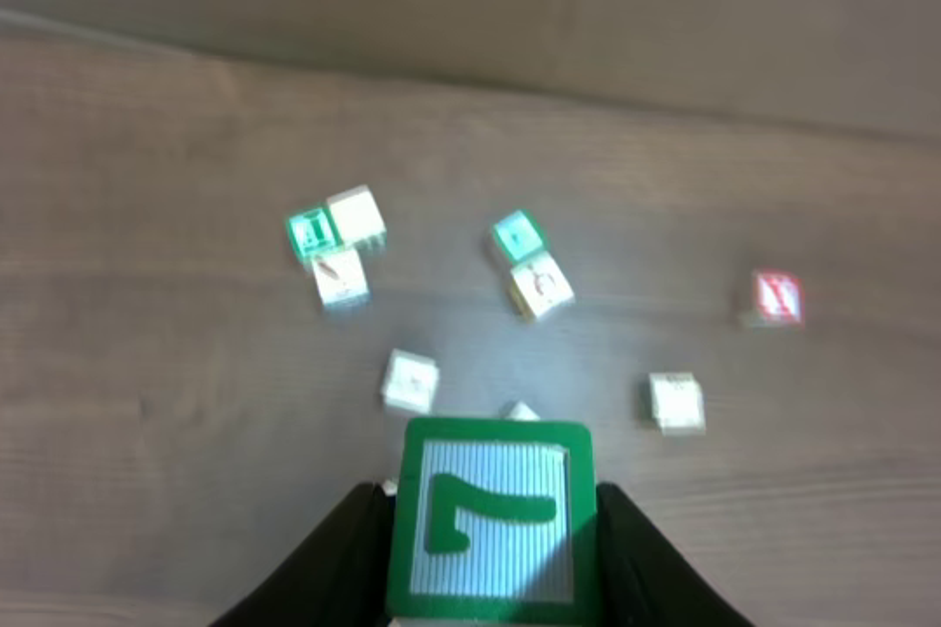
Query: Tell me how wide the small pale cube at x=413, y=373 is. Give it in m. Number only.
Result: 0.032
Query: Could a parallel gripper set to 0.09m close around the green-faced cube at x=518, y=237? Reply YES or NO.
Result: YES
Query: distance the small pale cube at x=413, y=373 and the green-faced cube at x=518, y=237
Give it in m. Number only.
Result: 0.114
